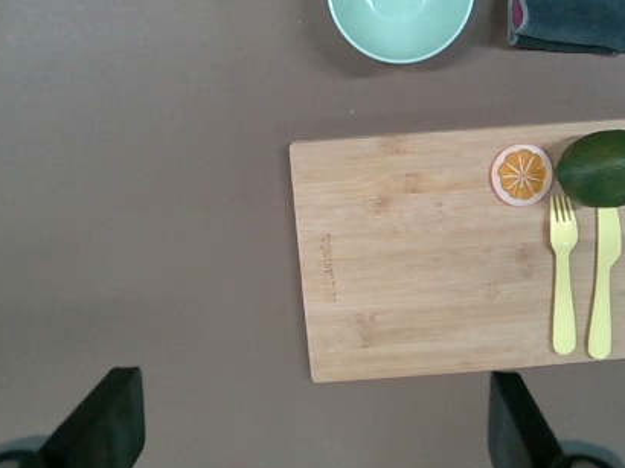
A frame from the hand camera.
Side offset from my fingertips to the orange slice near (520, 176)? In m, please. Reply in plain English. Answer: Seen from the wrist camera, the orange slice near (520, 176) is offset from the fingertips by 0.16m to the right.
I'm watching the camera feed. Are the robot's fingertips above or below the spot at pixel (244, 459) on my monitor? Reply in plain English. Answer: The robot's fingertips appear above the spot at pixel (244, 459) in the image.
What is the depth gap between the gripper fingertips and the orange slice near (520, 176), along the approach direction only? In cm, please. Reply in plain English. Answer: Along the tool axis, the orange slice near (520, 176) sits beyond the tool tip by 38cm.
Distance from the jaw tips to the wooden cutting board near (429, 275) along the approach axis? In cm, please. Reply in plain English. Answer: For the fingertips to be even with the wooden cutting board near (429, 275), the arm must advance 39cm.
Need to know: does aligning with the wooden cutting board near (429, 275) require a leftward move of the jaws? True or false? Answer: False
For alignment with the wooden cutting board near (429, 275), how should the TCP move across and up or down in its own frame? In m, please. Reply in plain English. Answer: The alignment correction needed for the wooden cutting board near (429, 275) in the gripper's own frame is 0.08m to the right and 0.08m down.
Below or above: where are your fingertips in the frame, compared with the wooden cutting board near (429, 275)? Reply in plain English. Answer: The fingertips appear below the wooden cutting board near (429, 275) in the frame.
